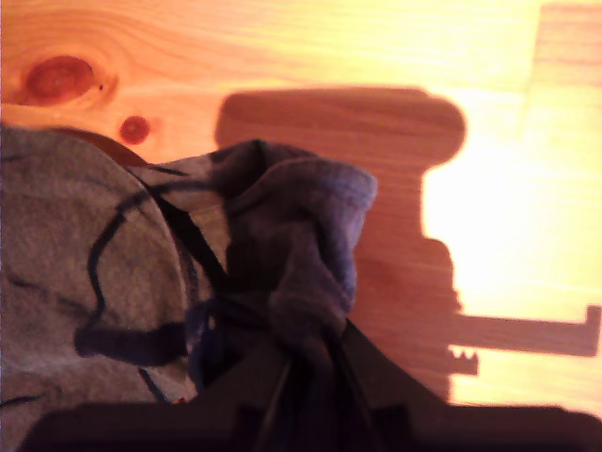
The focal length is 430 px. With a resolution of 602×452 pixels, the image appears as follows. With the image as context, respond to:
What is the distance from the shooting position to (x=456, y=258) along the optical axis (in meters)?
0.160

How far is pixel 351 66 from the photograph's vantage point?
160 mm

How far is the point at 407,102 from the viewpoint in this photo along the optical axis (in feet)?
0.516

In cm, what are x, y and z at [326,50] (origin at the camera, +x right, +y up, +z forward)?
(0.8, 6.6, 16.1)

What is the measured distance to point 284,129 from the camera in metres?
0.168

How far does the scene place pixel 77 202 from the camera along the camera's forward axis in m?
0.191

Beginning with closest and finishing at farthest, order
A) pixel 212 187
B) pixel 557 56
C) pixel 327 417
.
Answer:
pixel 327 417 < pixel 557 56 < pixel 212 187

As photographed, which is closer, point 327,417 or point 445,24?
point 327,417

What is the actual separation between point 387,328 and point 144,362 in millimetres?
107

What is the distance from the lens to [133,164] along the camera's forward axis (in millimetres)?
184

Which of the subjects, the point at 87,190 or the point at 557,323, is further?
the point at 87,190

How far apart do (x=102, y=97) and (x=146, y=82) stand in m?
0.021

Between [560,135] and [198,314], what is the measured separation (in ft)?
0.490

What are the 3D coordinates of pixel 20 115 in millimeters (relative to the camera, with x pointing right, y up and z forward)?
(-129, 50, 193)

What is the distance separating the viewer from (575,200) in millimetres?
149

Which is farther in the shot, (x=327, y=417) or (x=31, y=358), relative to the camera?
(x=31, y=358)

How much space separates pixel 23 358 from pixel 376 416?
0.198 m

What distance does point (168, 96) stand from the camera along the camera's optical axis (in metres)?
0.177

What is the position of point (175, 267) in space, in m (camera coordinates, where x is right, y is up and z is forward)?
(-0.056, -0.018, 0.182)

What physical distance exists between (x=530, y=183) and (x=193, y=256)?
0.132 m

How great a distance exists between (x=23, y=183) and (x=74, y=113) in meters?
0.041

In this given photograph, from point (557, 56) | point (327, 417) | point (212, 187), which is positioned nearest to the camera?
point (327, 417)

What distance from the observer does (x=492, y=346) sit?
0.527 feet
